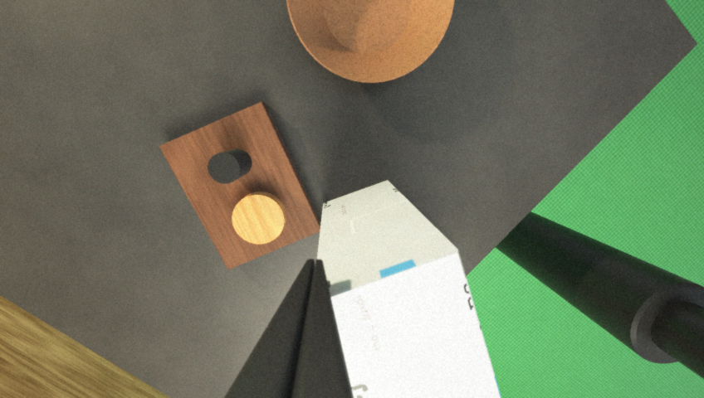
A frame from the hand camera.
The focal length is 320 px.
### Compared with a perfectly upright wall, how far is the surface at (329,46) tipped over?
approximately 42 degrees

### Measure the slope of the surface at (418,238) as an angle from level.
approximately 90 degrees

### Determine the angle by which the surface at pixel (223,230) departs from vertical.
approximately 90 degrees

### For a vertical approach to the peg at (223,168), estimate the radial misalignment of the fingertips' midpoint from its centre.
approximately 73 mm

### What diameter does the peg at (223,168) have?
approximately 22 mm

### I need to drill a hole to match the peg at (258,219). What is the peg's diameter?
approximately 41 mm

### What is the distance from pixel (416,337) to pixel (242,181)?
approximately 187 mm

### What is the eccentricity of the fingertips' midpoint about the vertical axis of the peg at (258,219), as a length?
approximately 55 mm

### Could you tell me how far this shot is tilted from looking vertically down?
approximately 13 degrees

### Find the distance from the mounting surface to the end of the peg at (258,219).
approximately 12 mm

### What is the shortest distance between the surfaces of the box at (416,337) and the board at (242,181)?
approximately 8 mm

